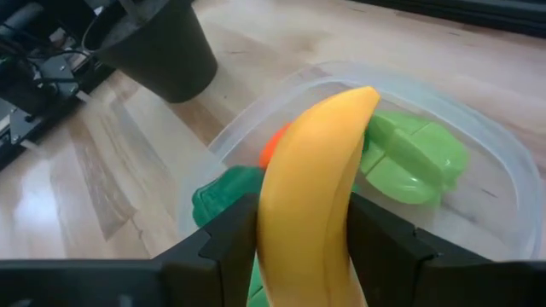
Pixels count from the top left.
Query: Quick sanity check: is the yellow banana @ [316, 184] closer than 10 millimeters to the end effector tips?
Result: no
